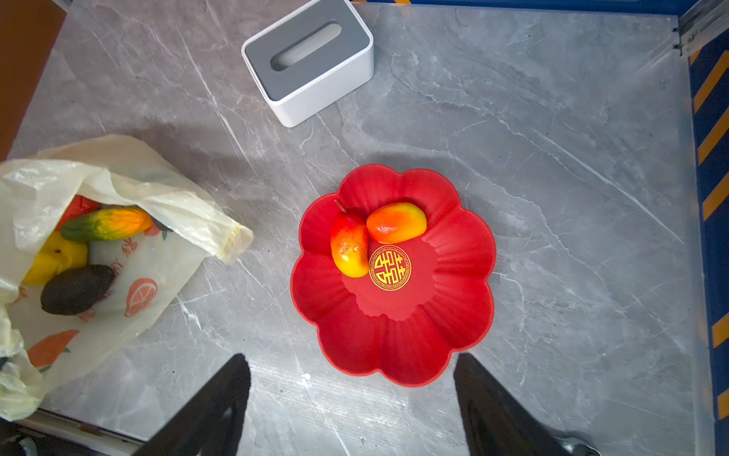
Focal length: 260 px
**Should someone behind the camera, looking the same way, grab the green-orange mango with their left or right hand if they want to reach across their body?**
Right

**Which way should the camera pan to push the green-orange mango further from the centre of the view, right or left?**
Right

